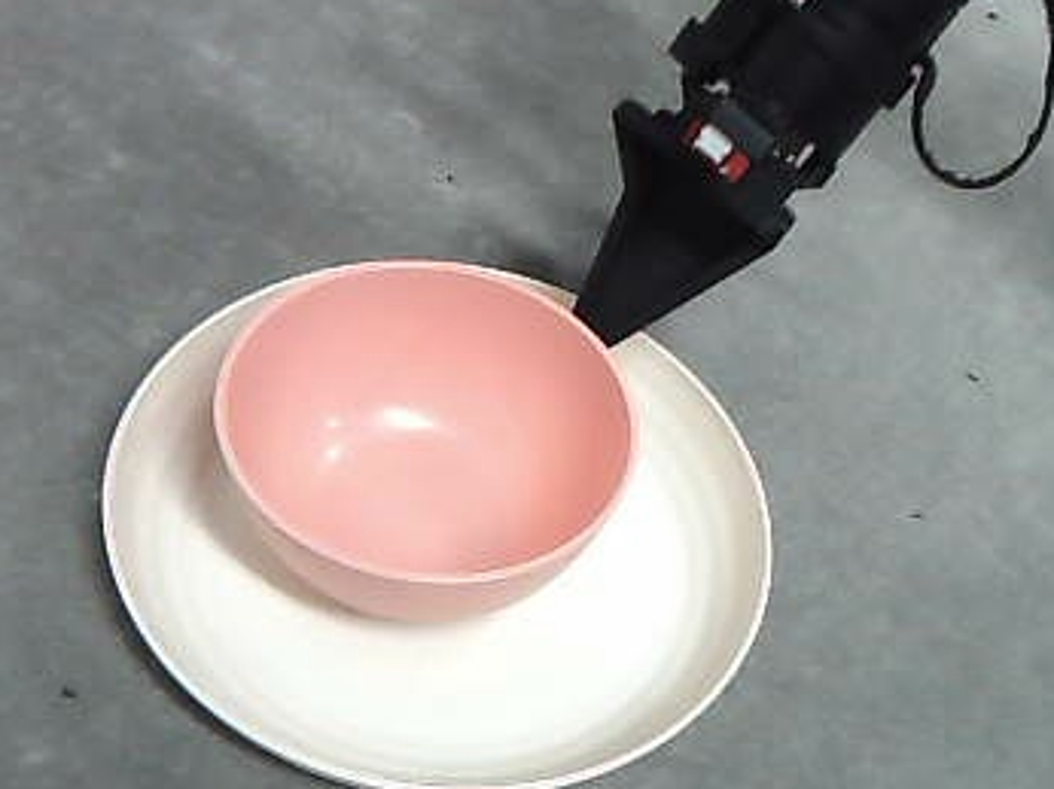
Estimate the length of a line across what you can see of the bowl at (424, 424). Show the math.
Actual size ≈ 11.6 cm
Edges: (335, 269), (523, 593)
Apparent size = √((523 - 335)² + (593 - 269)²) = 375 px
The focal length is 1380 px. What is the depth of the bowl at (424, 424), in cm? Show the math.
Distance = focal length · actual size / apparent size = 1380 · 11.6 / 375 = 42.7 cm
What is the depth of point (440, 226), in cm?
52.9
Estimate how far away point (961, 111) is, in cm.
65.8
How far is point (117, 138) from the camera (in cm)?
51.2
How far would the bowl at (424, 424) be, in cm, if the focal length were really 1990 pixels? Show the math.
Distance = focal length · actual size / apparent size = 1990 · 11.6 / 375 = 61.6 cm
